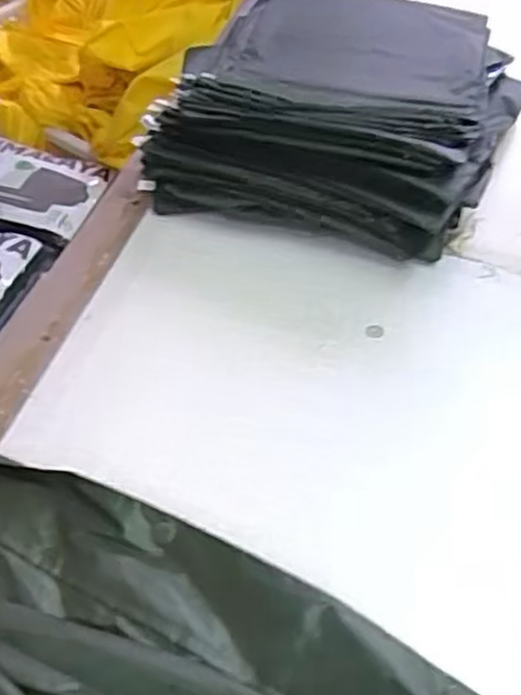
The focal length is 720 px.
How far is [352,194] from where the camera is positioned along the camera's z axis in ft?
2.107

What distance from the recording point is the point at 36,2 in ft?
5.689

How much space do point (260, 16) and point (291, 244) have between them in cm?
36.6

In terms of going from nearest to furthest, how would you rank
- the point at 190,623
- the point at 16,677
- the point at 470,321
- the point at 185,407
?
the point at 16,677, the point at 190,623, the point at 185,407, the point at 470,321

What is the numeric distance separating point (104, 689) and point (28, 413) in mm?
206

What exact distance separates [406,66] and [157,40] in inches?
26.53

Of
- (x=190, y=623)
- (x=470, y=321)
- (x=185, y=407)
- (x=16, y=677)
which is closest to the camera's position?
(x=16, y=677)

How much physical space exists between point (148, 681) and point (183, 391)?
0.223 metres

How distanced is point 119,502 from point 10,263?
755 millimetres

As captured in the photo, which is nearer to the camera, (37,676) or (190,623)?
(37,676)

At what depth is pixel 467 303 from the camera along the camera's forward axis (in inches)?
24.87

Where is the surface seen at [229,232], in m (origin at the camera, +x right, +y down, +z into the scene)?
(-0.029, -0.107, 0.662)

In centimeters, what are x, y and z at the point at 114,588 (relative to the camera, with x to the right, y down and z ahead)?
(-8.8, 14.5, 43.8)

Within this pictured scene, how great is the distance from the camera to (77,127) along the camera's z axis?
1367 millimetres

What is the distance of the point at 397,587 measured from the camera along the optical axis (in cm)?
47.6

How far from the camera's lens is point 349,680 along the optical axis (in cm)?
40.8

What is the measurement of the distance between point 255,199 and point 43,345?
23.4cm

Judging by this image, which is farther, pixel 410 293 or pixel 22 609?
pixel 410 293

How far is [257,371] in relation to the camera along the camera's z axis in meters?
0.573

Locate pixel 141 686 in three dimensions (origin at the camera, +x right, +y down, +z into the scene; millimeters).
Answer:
(-64, 181, 390)

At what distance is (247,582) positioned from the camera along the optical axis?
1.434ft

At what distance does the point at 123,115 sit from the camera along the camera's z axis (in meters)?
1.180
